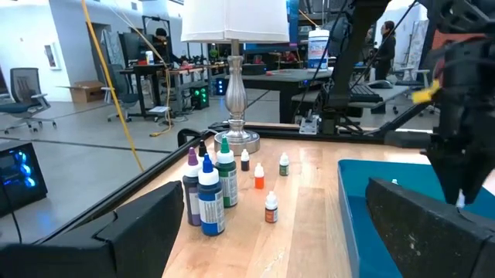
Along where the gripper points, the separation between its tips and the lamp is 42 centimetres.
Laterally, the lamp lies away from the gripper tips by 7 centimetres left.
For pointing at the small bottle near x=272, y=203, the required shift in the wrist image is down.
Projected onto the approach axis, the distance from the fingertips to the small bottle near x=272, y=203 comes to 23 centimetres.
Aligning the fingers with the lamp, as seen in the wrist camera, takes a vertical move of 11 centimetres up.
